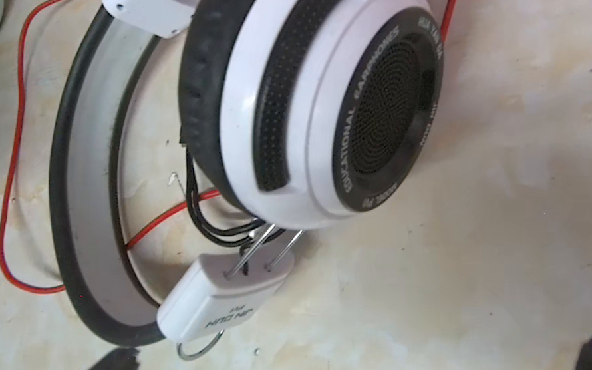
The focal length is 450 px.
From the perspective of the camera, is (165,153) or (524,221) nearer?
(524,221)

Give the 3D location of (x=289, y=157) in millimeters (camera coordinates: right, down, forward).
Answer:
(-1, -8, 131)

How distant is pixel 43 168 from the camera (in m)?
0.332

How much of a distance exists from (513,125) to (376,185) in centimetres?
7.0

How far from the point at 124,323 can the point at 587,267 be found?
19.0cm

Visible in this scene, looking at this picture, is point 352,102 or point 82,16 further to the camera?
point 82,16

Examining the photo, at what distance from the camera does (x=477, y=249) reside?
17.6 cm

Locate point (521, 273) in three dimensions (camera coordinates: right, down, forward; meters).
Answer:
(0.086, 0.031, 0.167)

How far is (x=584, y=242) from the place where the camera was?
156mm

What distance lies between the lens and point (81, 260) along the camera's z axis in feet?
0.815

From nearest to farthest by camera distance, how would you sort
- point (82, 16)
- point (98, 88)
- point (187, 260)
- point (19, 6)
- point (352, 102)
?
point (352, 102), point (187, 260), point (98, 88), point (82, 16), point (19, 6)

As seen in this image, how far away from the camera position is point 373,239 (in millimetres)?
200

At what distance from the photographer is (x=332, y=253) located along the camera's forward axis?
210mm

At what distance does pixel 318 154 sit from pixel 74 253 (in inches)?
6.73

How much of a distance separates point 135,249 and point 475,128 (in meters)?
0.196

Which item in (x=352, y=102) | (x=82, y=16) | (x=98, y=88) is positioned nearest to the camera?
(x=352, y=102)

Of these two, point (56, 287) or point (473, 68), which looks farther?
point (56, 287)

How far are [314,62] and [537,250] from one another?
0.366 feet

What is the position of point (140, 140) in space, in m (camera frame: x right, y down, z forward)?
(-0.092, -0.028, 0.287)

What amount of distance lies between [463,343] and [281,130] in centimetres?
11.1

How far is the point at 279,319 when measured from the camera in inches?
8.69

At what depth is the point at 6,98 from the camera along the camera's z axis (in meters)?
0.371

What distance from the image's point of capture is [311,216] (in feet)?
0.483
